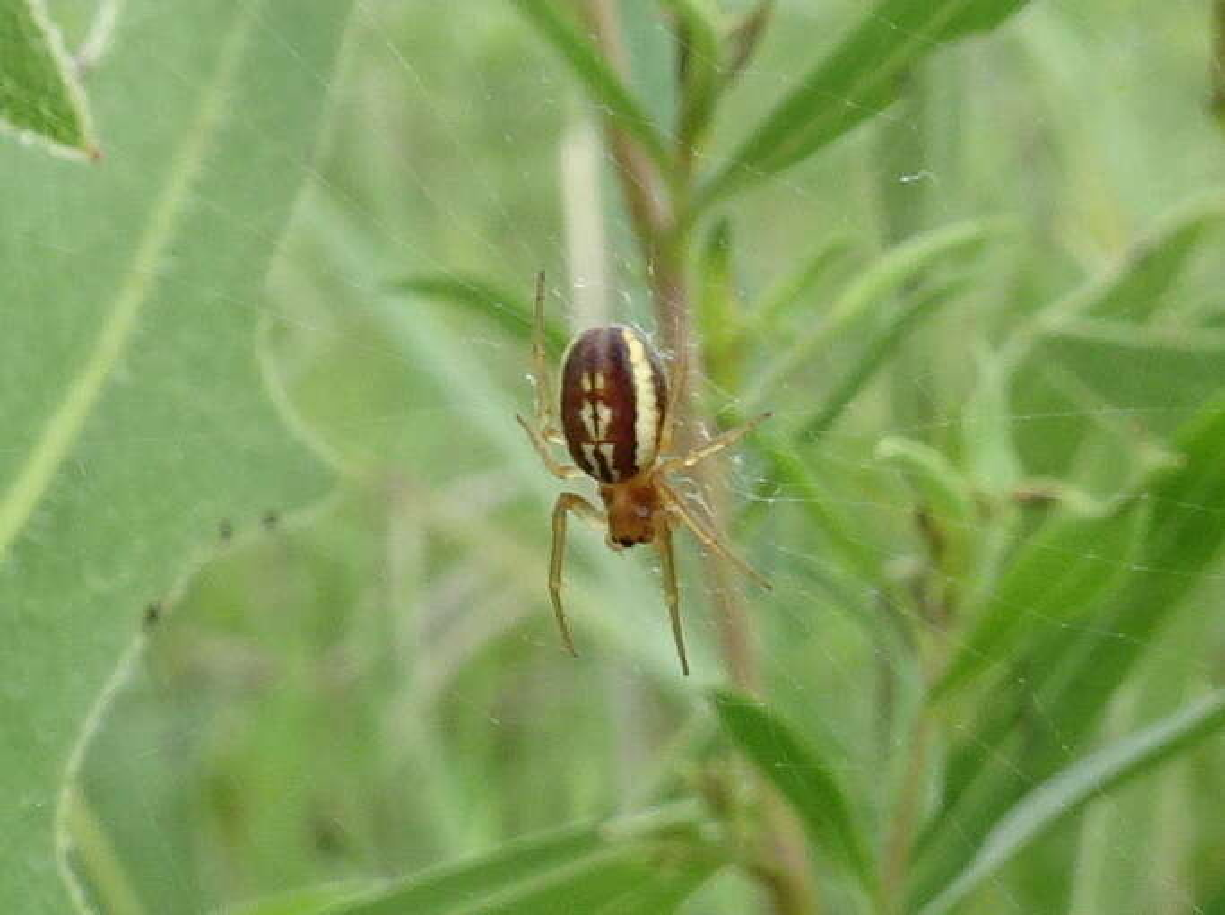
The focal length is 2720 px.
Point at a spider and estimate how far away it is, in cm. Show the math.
Pixel: (619, 449)
Edge pixels: (540, 273), (687, 675)
Span in pixels = sqrt((687 - 540)^2 + (675 - 273)^2) = 428 px
Real span: about 1.8 cm
Distance from the camera = focal length * real span / span in pixels = 2720 * 1.8 / 428 = 11.4 cm
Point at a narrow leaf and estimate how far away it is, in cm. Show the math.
Pixel: (870, 298)
Edge pixels: (747, 395), (978, 221)
Span in pixels = sqrt((978 - 747)^2 + (395 - 221)^2) = 289 px
Real span: about 1.1 cm
Distance from the camera = focal length * real span / span in pixels = 2720 * 1.1 / 289 = 10.4 cm
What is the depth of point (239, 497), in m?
0.107
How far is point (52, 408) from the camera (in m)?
0.101
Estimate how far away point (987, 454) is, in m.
0.099
